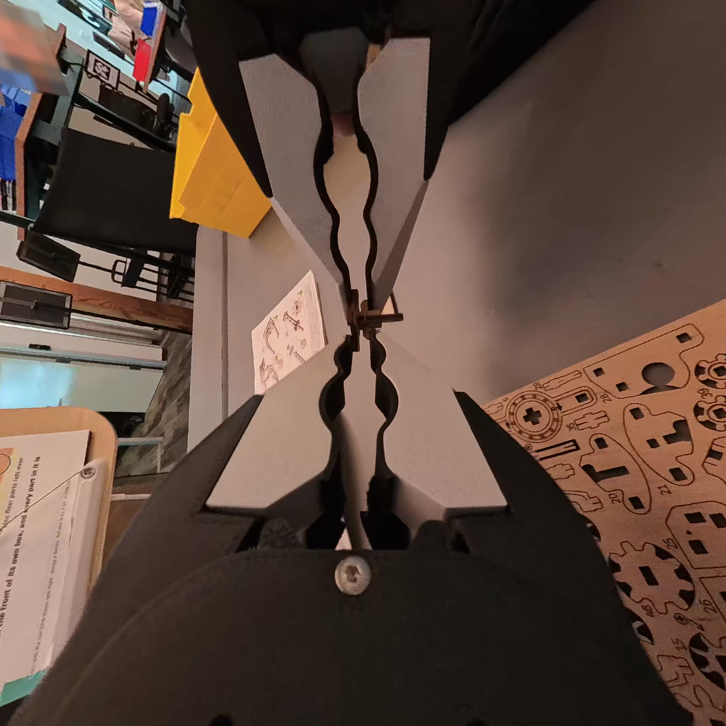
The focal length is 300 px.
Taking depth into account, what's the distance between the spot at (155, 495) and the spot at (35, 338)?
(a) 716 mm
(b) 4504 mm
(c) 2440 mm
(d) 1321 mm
b
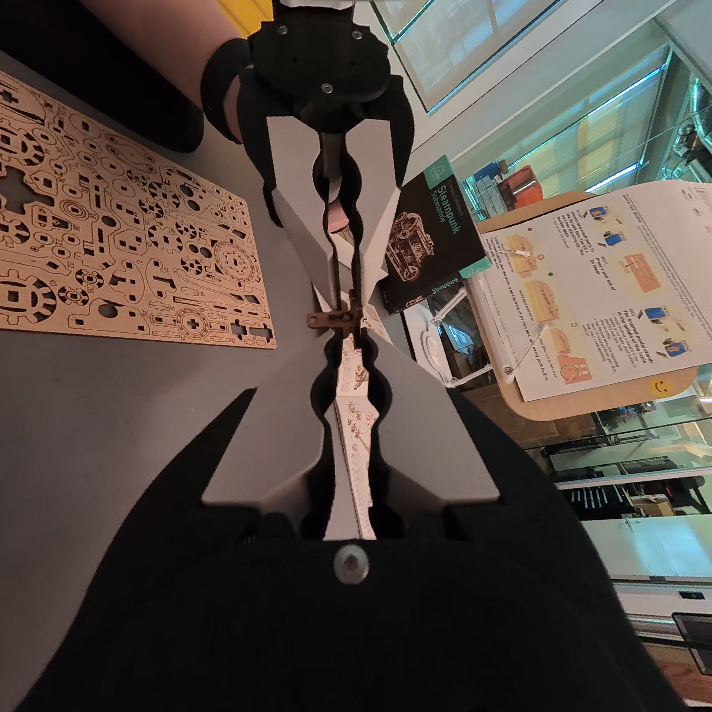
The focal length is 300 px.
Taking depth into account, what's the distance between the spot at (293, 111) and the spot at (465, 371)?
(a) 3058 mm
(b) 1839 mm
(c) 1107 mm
a
